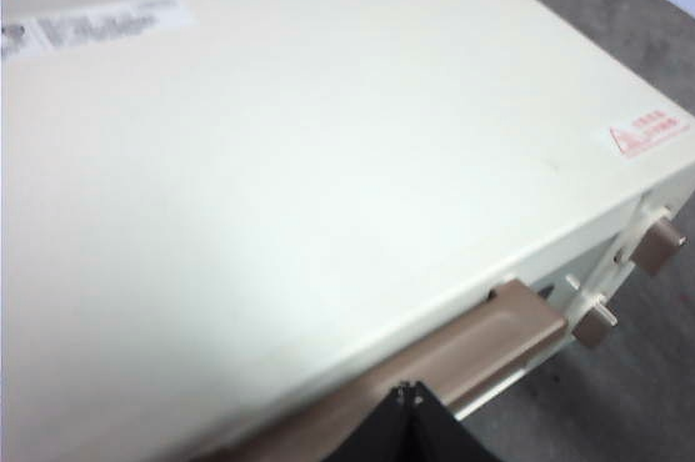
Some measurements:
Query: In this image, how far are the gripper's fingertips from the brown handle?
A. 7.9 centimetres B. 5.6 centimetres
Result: A
